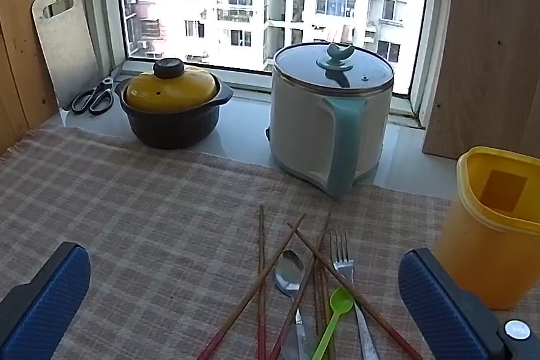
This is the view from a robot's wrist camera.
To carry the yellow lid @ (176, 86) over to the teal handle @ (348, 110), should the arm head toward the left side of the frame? no
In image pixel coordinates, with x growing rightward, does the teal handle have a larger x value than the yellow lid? yes
